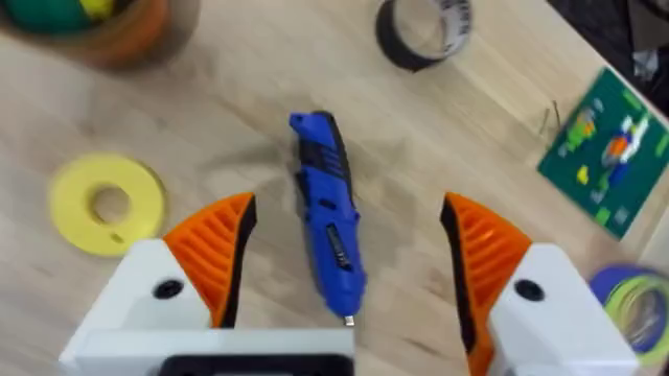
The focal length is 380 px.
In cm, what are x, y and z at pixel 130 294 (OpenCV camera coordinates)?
(-6.3, 3.4, 11.6)

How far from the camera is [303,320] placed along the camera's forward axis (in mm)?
409

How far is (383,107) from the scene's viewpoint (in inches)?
16.17

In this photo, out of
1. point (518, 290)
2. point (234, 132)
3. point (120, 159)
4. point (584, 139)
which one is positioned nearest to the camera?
point (518, 290)

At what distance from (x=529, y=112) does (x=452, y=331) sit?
278mm

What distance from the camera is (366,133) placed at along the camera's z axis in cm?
40.9

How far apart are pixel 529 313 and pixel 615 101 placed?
49.4 cm

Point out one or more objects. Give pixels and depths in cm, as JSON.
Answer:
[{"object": "blue screwdriver", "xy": [329, 226], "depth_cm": 36.3}]

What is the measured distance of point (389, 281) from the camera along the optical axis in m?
0.430

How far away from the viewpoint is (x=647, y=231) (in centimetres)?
51.2

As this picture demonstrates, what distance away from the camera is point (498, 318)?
0.359 feet

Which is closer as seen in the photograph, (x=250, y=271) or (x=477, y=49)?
(x=250, y=271)

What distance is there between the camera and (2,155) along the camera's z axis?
32.9cm

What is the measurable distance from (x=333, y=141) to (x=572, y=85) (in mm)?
320

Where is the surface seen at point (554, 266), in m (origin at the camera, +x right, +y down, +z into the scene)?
(0.073, 0.028, 0.129)

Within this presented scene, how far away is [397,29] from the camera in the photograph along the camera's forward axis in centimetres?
35.5

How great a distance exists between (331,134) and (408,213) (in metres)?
0.135

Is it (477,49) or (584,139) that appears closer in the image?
(477,49)
